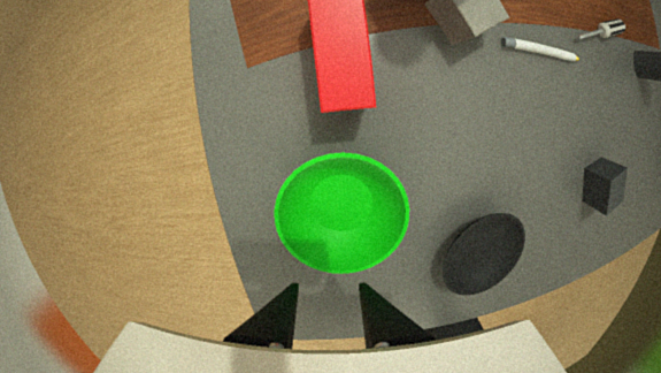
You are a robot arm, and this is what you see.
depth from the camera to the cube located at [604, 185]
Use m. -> It's roughly 0.159 m from the lens.
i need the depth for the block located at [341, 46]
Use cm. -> Its depth is about 12.2 cm.
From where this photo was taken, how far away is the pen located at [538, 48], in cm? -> Maybe 14.4 cm.
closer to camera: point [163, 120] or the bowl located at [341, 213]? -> It's the bowl located at [341, 213].
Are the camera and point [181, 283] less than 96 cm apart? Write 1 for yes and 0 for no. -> 0
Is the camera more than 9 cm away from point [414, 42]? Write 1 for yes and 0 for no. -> 1
